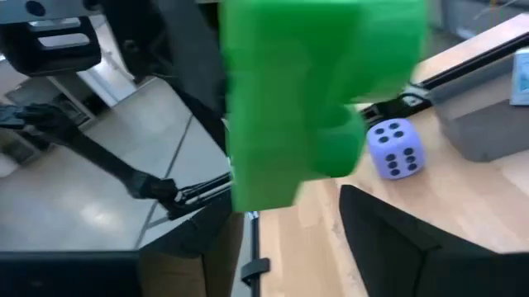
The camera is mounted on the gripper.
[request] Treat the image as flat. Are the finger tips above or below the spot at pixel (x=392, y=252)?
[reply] above
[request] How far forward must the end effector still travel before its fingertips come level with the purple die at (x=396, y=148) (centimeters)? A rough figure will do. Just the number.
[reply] 31
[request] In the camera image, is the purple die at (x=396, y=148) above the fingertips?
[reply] yes
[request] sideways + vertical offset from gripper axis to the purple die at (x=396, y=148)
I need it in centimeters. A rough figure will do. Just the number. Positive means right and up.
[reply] [+20, -10]
